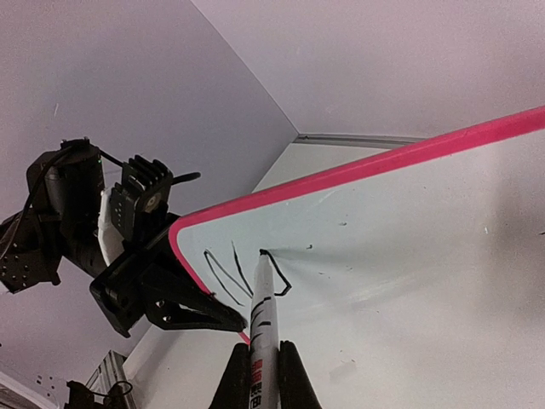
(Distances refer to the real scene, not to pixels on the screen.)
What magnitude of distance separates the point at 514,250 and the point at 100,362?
0.808m

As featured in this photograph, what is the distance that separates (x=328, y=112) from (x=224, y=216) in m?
0.556

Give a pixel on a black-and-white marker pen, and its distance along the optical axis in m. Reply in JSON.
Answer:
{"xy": [262, 328], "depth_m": 0.098}

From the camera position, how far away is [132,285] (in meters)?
0.189

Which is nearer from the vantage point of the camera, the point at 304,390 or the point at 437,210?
the point at 304,390

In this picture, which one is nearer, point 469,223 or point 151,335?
point 469,223

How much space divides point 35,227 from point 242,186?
0.549m

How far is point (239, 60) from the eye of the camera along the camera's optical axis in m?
0.663

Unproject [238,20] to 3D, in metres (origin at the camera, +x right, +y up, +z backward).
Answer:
(-0.059, 0.395, -0.539)

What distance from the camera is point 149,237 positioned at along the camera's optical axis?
206 millimetres

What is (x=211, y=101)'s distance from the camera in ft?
2.117

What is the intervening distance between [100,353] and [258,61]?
801mm

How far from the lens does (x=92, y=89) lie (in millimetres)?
489

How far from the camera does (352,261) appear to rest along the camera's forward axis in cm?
12.1

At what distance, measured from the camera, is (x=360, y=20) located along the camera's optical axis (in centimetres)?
37.4

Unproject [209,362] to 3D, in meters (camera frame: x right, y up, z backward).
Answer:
(-0.096, -0.269, -0.448)

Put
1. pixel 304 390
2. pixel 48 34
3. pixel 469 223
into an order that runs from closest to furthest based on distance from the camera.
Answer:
pixel 304 390, pixel 469 223, pixel 48 34

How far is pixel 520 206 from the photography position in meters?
0.075
